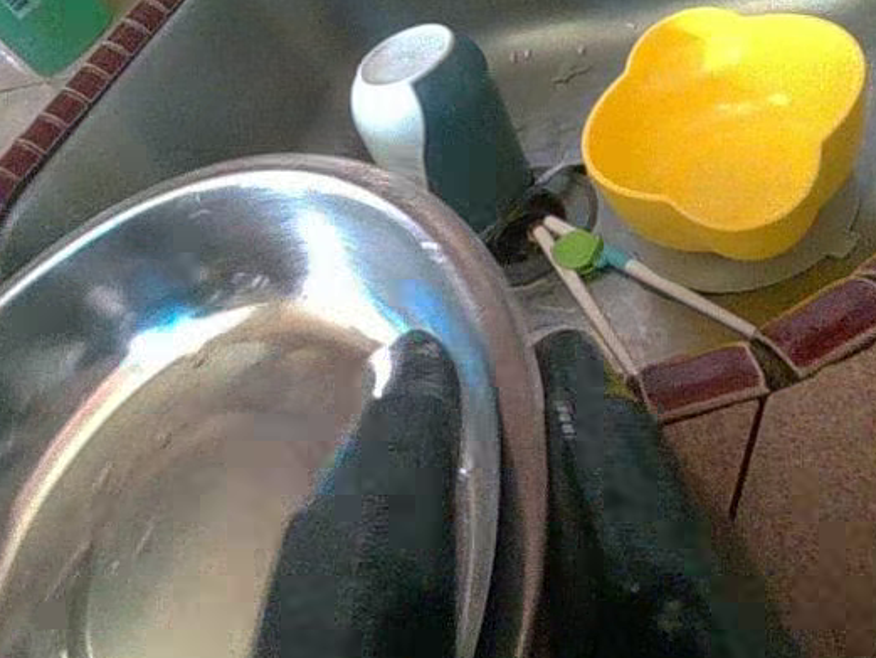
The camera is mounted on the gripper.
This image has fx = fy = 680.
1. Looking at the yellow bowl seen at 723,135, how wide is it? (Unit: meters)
About 0.107 meters.
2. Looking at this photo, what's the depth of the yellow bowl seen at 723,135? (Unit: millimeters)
The yellow bowl seen at 723,135 sits about 296 millimeters away.
